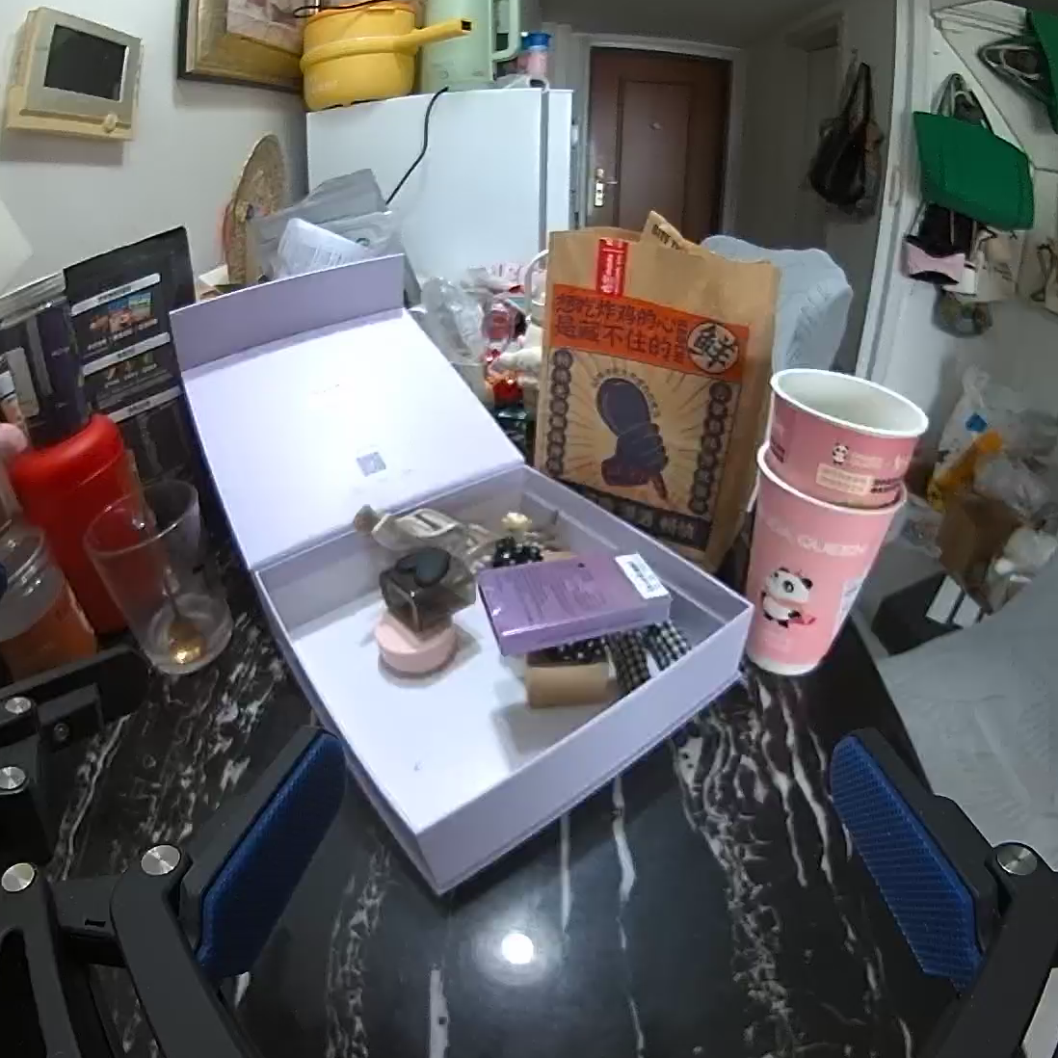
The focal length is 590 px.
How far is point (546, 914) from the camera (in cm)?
23.7
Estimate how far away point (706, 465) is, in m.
0.390
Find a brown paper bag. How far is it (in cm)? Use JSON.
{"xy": [657, 340], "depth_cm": 36.2}
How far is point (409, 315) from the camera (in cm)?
51.2
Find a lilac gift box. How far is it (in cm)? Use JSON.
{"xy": [325, 405], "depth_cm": 42.3}
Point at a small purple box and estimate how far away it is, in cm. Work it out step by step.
Location: (544, 605)
Edge pixels: (488, 615), (656, 576)
Size in pixels = √((656 − 488)² + (615 − 576)²) = 172 px
Actual size ≈ 9.0 cm
Depth = focal length × actual size / size in pixels = 590 × 9.0 / 172 = 30.9 cm
